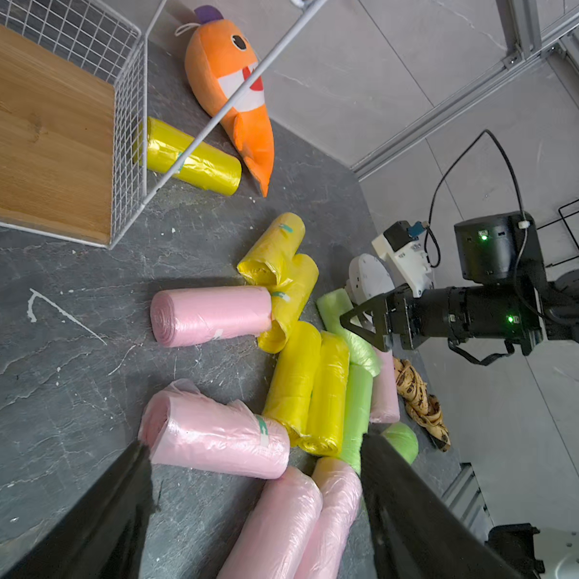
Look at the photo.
Hit the pink roll at (202,314) sideways toward the farthest side edge of the frame. Which way is that, right or left?

right

Does the pink roll at (202,314) fail to be farther from the camera than the green roll at (360,379)?

yes

If someone who confuses left with right were asked to point at the object on the left here, which would they point at, the pink roll at (202,314) or the yellow roll at (298,360)?

the yellow roll

Assuming they are the same real size, which would fill more of this camera's frame, the green roll at (360,379) or the pink roll at (202,314)?

the pink roll

